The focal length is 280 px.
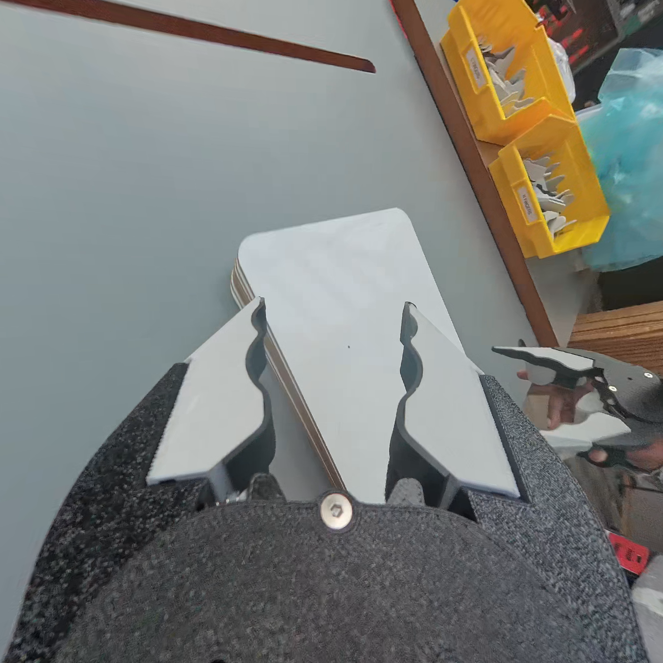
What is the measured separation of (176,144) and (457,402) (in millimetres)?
269

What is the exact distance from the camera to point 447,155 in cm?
49.5

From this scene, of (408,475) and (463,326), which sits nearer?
(408,475)

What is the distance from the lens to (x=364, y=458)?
0.228 metres

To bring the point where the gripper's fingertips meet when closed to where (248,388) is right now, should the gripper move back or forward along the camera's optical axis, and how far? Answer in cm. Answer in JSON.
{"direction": "back", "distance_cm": 7.0}

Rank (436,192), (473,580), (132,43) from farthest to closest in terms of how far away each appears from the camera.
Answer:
(436,192) → (132,43) → (473,580)

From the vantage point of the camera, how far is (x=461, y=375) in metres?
0.089

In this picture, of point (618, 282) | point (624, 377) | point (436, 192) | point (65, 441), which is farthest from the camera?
point (618, 282)

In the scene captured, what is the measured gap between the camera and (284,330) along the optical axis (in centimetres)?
20.8

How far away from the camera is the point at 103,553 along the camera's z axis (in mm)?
49

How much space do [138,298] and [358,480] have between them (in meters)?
0.207

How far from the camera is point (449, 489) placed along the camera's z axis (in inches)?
2.45

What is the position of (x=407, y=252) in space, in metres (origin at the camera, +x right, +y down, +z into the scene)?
(0.087, -0.091, 0.318)

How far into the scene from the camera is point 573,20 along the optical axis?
379.4 cm

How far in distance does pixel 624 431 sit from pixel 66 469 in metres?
0.439

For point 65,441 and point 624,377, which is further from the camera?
point 624,377

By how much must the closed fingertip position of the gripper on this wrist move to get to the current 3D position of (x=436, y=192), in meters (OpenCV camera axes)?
(0.170, -0.210, 0.296)

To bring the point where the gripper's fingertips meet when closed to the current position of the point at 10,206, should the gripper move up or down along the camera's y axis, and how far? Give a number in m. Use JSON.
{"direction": "up", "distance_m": 0.056}

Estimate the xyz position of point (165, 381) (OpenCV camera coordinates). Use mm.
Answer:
(-51, 15, 85)

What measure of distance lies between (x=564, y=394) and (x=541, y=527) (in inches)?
16.00

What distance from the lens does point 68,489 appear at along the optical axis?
14.8cm

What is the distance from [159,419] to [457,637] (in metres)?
0.074

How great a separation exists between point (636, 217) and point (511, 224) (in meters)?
0.312

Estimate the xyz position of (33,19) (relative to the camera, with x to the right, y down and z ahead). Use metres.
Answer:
(-0.193, -0.203, 0.181)

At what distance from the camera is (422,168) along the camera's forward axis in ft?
1.427

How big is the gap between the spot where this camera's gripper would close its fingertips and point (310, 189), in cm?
19.4

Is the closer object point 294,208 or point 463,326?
point 294,208
